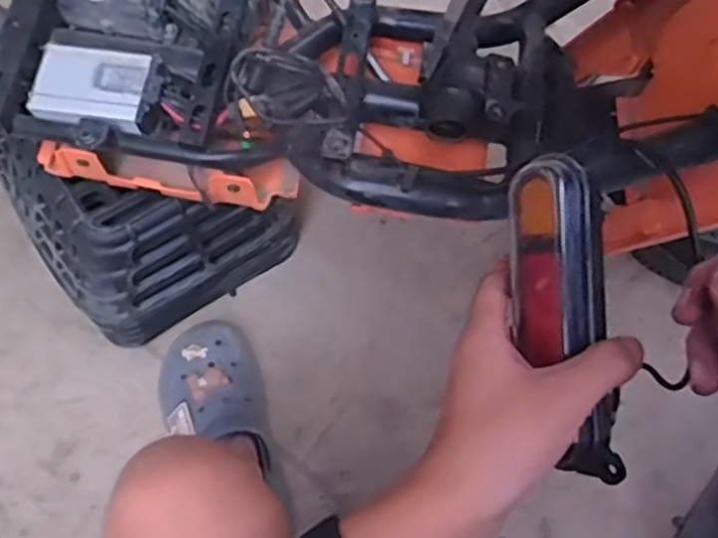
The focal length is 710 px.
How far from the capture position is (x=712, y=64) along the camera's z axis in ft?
1.822

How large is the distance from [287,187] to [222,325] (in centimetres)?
22.0

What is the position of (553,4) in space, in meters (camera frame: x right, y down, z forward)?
(0.176, -0.240, 0.647)

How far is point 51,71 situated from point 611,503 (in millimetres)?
716

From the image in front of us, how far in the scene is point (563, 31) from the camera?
1.090 meters

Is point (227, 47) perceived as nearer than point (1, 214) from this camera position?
Yes

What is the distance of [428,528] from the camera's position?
0.997 feet

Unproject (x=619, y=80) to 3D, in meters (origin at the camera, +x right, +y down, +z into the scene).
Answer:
(0.248, -0.179, 0.683)

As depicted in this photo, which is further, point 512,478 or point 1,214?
point 1,214

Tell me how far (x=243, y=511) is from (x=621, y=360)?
0.200 m

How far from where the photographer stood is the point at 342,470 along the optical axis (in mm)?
810

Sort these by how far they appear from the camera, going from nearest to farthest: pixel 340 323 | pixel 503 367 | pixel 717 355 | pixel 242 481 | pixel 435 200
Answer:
pixel 717 355 < pixel 503 367 < pixel 242 481 < pixel 435 200 < pixel 340 323

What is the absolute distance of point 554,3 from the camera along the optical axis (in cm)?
64.6

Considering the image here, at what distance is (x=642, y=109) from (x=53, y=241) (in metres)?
0.581

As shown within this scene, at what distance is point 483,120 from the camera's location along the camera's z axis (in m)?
0.611

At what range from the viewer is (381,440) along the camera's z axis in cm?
81.9

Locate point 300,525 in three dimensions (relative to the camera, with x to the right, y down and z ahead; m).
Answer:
(-0.066, 0.289, 0.795)

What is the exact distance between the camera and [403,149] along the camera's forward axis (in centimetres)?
73.8

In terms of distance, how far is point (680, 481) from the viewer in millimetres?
807

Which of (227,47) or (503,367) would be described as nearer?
(503,367)

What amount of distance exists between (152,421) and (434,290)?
1.203ft

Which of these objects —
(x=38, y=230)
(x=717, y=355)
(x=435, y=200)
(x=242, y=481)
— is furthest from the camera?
(x=38, y=230)

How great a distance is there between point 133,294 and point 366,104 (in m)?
0.300
